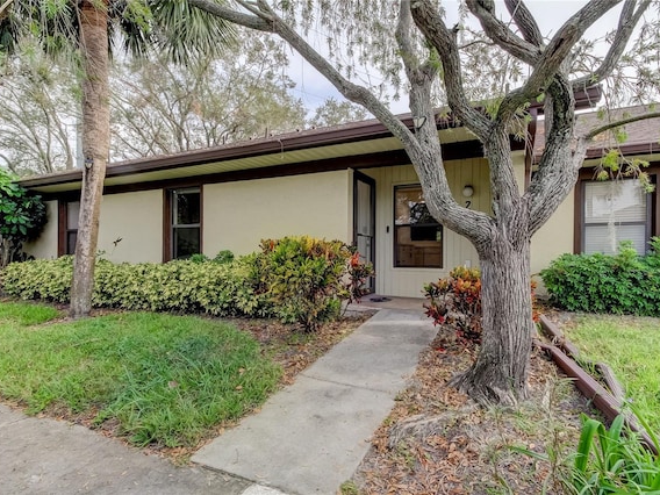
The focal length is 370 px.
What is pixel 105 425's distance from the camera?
114 inches

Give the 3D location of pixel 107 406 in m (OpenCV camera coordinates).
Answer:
(-1.85, 1.32, 3.11)

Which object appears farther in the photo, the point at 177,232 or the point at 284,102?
the point at 284,102

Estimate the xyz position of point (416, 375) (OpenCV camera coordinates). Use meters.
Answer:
(0.81, 1.20, 3.46)

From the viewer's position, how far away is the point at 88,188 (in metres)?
6.20

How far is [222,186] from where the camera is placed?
807 centimetres

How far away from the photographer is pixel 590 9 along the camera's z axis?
2.47 m

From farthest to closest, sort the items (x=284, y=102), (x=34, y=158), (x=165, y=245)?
1. (x=34, y=158)
2. (x=284, y=102)
3. (x=165, y=245)

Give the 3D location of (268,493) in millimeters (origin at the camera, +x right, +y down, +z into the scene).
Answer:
(-340, 1373, 2080)

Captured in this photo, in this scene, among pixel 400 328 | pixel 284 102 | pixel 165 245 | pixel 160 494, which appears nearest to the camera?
pixel 160 494

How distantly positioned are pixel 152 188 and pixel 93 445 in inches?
300

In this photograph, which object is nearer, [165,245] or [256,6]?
[256,6]

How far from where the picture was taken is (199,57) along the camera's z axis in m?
7.42

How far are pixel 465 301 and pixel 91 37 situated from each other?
6.76 metres

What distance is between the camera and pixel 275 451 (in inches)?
97.3

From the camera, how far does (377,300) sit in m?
6.79

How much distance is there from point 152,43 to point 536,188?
767cm

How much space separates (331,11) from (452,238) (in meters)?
4.39

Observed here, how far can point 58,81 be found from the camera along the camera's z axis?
628cm

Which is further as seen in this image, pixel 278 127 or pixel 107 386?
pixel 278 127

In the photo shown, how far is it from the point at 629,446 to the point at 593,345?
2354mm

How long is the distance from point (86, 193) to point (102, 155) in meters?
0.69

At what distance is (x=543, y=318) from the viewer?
15.9 feet
